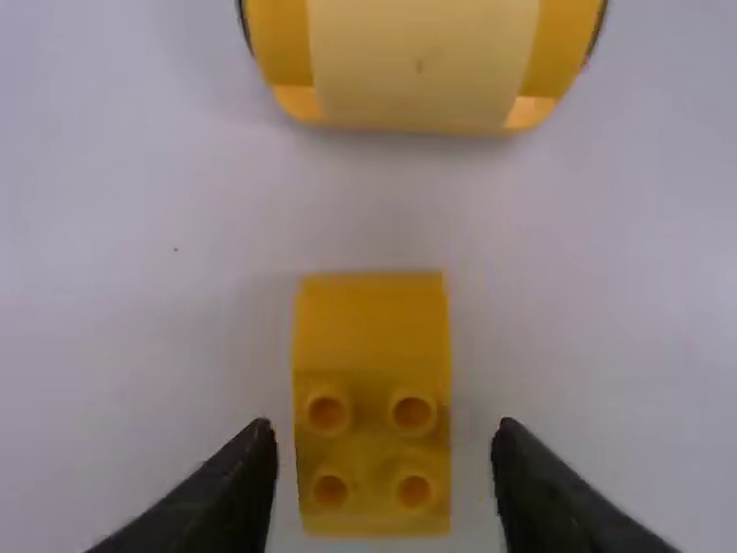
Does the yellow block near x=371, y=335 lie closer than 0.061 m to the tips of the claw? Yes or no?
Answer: yes
